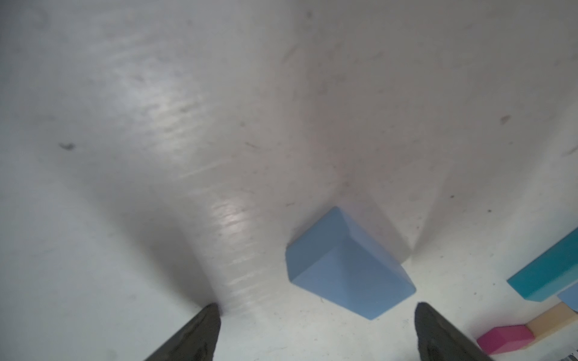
**If a robot wrongly reported which side of the light blue rectangular block @ 340,265 the red rectangular block @ 506,339 is on, what did it report, right or left?**
Left

**If one arm comes in from the left edge of the photo and another from the right, which arm is nearer to the teal rectangular block @ 536,273, right or left?**
Right

**To find the red rectangular block @ 506,339 in a copy of this photo flipped top-to-bottom, should you look on the left or right?**
Right

**If the camera's far clipping plane were pulled steadily inward, which of the light blue rectangular block @ 340,265 or the red rectangular block @ 506,339 would get clipped first?**
The red rectangular block

**A tool is carried from the teal rectangular block @ 536,273 straight over to the light blue rectangular block @ 340,265. Does it head right or left in the picture?**
Left

